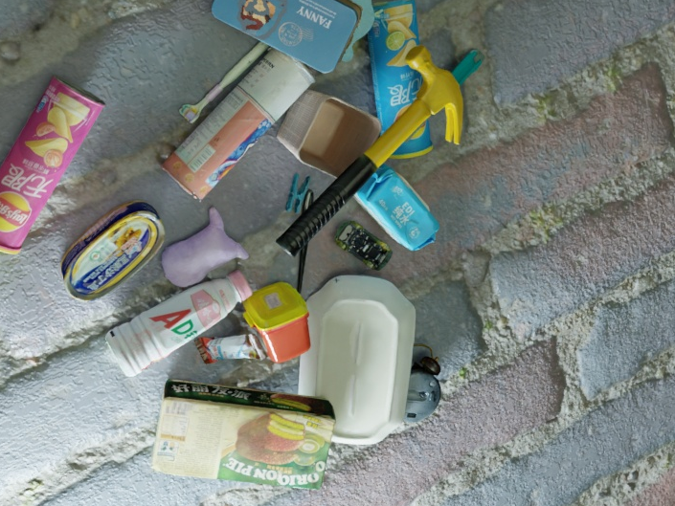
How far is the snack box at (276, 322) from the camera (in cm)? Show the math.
Edges: (260, 288), (301, 355)
Actual size across the view ≈ 10.7 cm
Size in pixels = √((301 − 260)² + (355 − 288)²) = 79 px
Focal length ≈ 880 px
Depth = focal length × actual size / size in pixels = 880 × 10.7 / 79 = 119.2 cm
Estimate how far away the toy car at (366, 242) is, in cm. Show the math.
Edges: (339, 226), (387, 263)
Actual size across the view ≈ 8.5 cm
Size in pixels = √((387 − 339)² + (263 − 226)²) = 61 px
Depth = focal length × actual size / size in pixels = 880 × 8.5 / 61 = 122.6 cm
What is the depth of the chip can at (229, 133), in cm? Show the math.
Edges: (297, 61), (180, 186)
Actual size across the view ≈ 21.6 cm
Size in pixels = √((297 − 180)² + (186 − 61)²) = 171 px
Depth = focal length × actual size / size in pixels = 880 × 21.6 / 171 = 111.2 cm
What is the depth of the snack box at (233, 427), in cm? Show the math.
Edges: (157, 426), (330, 447)
Actual size across the view ≈ 24.1 cm
Size in pixels = √((330 − 157)² + (447 − 426)²) = 174 px
Depth = focal length × actual size / size in pixels = 880 × 24.1 / 174 = 121.9 cm
